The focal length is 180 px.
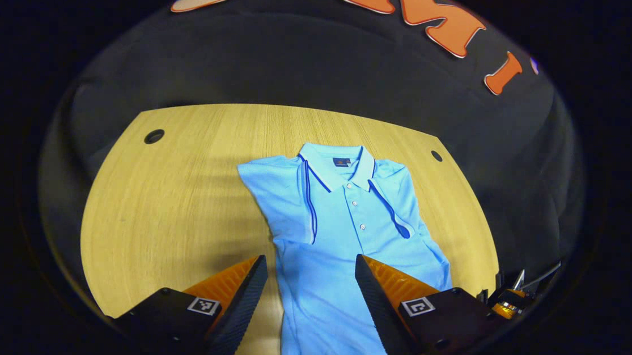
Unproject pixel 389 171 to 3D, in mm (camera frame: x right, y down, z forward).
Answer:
(171, -17, 398)

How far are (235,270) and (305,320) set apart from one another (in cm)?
15.6

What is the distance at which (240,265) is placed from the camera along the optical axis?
117 millimetres

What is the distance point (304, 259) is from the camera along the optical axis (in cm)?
23.0

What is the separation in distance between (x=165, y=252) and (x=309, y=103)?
502 mm

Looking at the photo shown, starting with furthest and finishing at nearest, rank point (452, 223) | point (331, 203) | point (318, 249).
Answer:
1. point (452, 223)
2. point (331, 203)
3. point (318, 249)

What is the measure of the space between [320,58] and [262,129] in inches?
9.24

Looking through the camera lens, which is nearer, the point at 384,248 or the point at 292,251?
the point at 292,251

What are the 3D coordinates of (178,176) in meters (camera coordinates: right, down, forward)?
(-0.242, -0.006, 0.254)

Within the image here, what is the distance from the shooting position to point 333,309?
18.7cm

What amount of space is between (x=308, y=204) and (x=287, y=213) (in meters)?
0.039

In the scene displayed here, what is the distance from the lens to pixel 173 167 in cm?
26.1

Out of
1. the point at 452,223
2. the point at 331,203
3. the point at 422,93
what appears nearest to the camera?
the point at 331,203

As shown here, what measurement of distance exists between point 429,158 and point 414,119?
0.164 m

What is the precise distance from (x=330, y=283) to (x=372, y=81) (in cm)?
51.2

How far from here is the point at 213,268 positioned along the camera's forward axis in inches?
7.35

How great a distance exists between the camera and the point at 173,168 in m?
0.261

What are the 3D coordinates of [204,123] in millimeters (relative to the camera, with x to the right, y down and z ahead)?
(-259, -149, 351)

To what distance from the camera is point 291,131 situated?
41.0 cm

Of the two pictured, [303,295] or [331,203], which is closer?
[303,295]

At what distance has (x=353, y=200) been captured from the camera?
323 mm

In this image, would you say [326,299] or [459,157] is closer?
[326,299]

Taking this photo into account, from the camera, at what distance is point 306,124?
44.3cm
